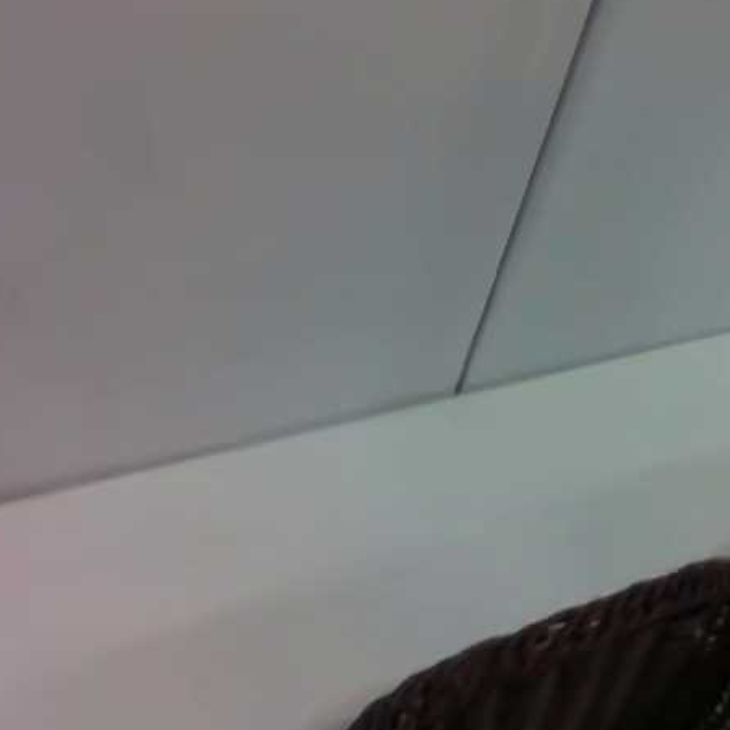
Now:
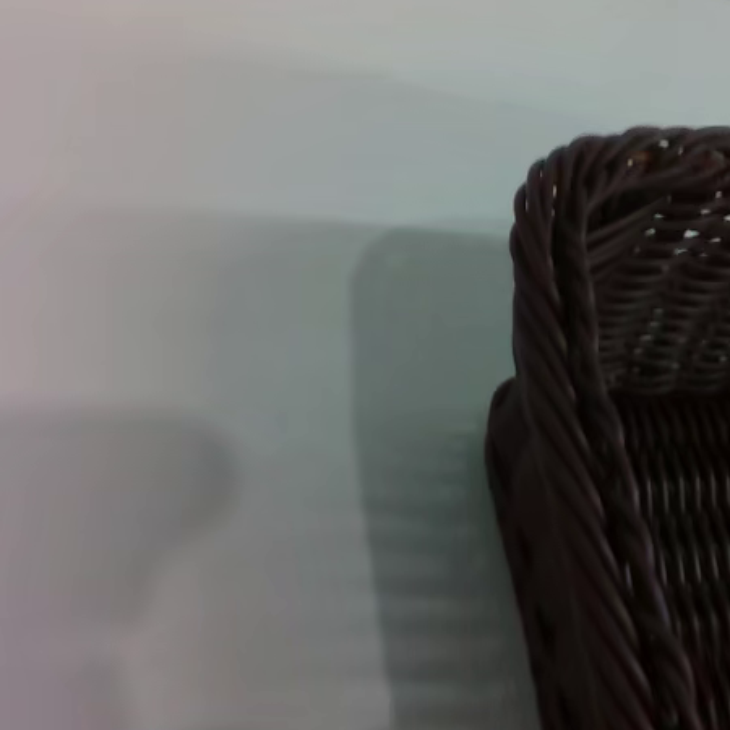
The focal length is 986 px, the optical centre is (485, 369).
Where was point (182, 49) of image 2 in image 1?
[57, 682]
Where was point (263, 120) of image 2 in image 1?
[137, 714]
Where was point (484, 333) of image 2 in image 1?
out of view
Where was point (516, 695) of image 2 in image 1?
out of view
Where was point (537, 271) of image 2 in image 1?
out of view
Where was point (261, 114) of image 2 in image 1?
[134, 709]
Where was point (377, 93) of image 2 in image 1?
[226, 637]
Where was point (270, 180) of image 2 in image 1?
out of view
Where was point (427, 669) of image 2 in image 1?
out of view
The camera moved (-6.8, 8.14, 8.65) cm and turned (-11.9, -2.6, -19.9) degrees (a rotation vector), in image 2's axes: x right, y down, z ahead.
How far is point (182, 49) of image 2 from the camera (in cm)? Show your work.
Same point in image 1: (57, 682)
Lens distortion: small
Without the rotation = (57, 682) rotated by (11.9, 2.6, 19.9) degrees = (77, 321)
Parallax in y = 321 - 49 = 272 px
Pixels from centre = 321 - 369 = -48 px
Depth = (focal length × move down - pixels from centre × move ahead) / parallax = (986 × 8.14 - (-48) × 8.65) / 272 = (8026.04 - (-415.2)) / 272 = 8441.24 / 272 = 31.0 cm
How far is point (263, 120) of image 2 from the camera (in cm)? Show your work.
Same point in image 1: (137, 714)
Lens distortion: small
Without the rotation = (137, 714) rotated by (11.9, 2.6, 19.9) degrees = (140, 375)
Parallax in y = 375 - 120 = 255 px
Pixels from centre = 375 - 369 = 6 px
Depth = (focal length × move down - pixels from centre × move ahead) / parallax = (986 × 8.14 - 6 × 8.65) / 255 = (8026.04 - 51.9) / 255 = 7974.14 / 255 = 31.3 cm
